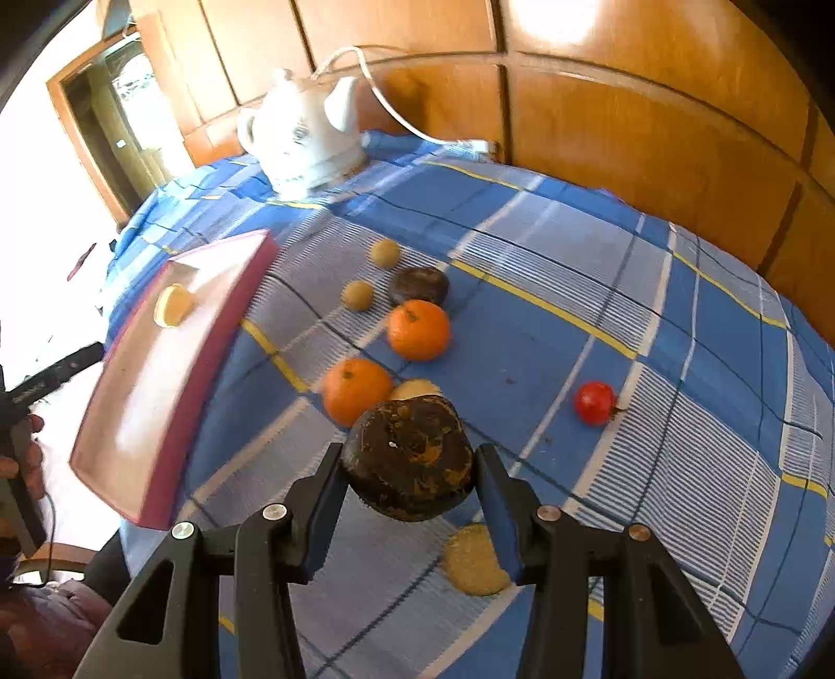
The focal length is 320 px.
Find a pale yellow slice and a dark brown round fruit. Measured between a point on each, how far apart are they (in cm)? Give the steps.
Pale yellow slice: at (475, 559), depth: about 12.0 cm
Dark brown round fruit: at (410, 460), depth: about 10.3 cm
Gap across the image: about 6.0 cm
Depth gap = 12.0 - 10.3 = 1.7 cm
Straight-line distance = sqrt(gap across the image^2 + depth gap^2) = sqrt(6.0^2 + 1.7^2) = 6.2 cm
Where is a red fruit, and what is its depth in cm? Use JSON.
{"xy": [595, 402], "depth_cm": 15.9}
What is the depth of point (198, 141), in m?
0.858
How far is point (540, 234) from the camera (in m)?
0.261
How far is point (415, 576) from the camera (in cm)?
13.9
